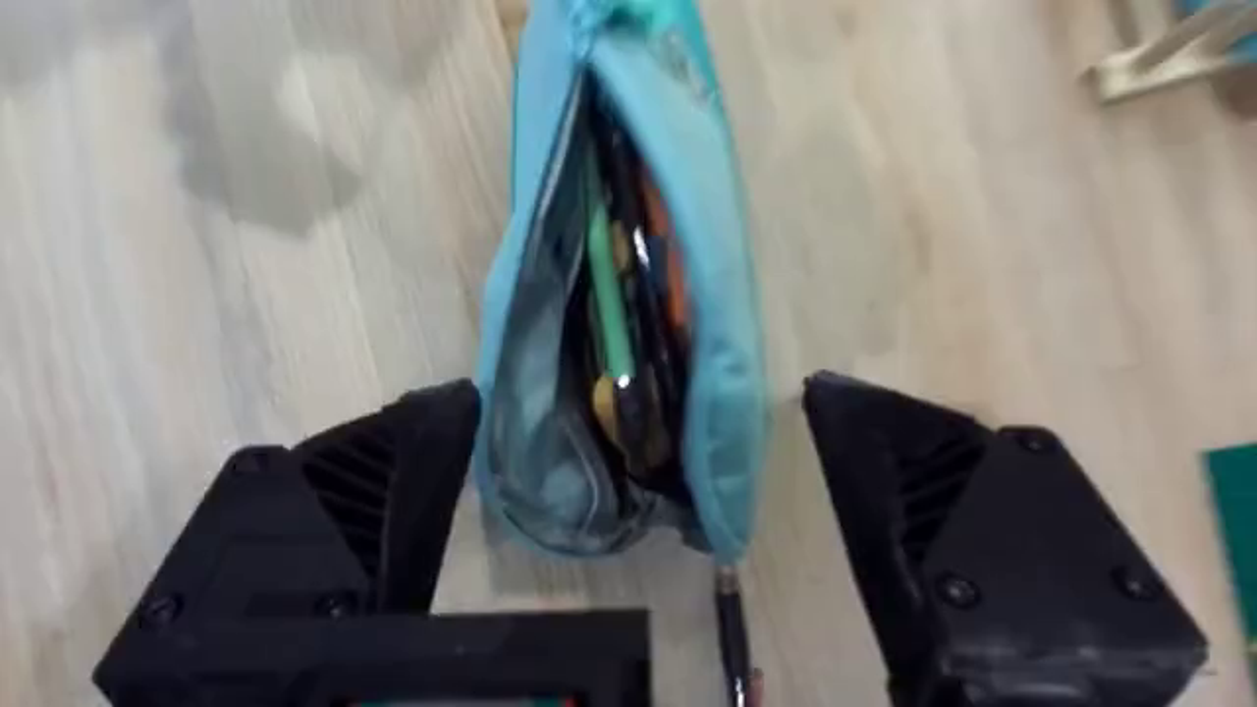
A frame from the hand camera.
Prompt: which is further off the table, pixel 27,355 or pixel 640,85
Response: pixel 640,85

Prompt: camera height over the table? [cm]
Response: 31.0

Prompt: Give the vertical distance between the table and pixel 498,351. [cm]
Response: 9.3

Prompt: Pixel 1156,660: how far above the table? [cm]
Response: 22.6

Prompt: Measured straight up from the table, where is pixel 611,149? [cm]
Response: 5.2

